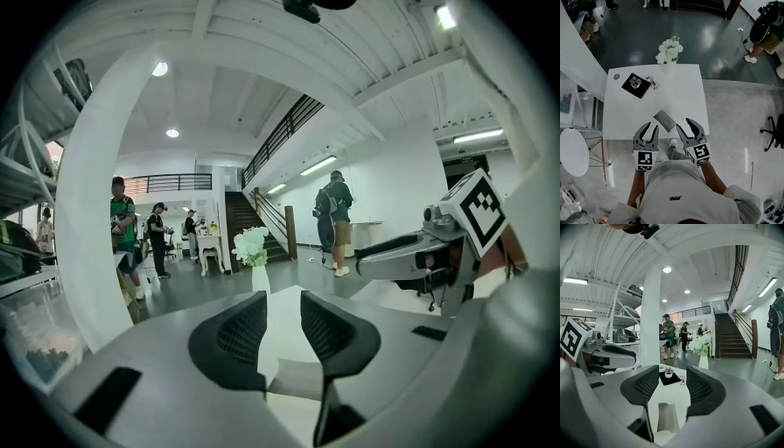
From the viewpoint of this photo, the spot at pixel (304,274) is 7.0ft away.
Between the spot at pixel (271,244) and the spot at pixel (177,134), the one lying at greater depth is the spot at pixel (177,134).
Of the pair the spot at pixel (274,104) and the spot at pixel (392,256), the one farther out is the spot at pixel (274,104).
The scene depth at the spot at pixel (182,151) is 15.5ft.
The direct distance between the spot at pixel (392,256) and the spot at pixel (274,104) works out to 18.9ft.
Along the camera's viewing axis, the spot at pixel (277,118) is 14.3ft out.
The spot at pixel (182,151) and the spot at pixel (304,274) are 22.9ft apart.
The spot at pixel (277,118) lies at a distance from the spot at pixel (271,244) of about 15.8ft.
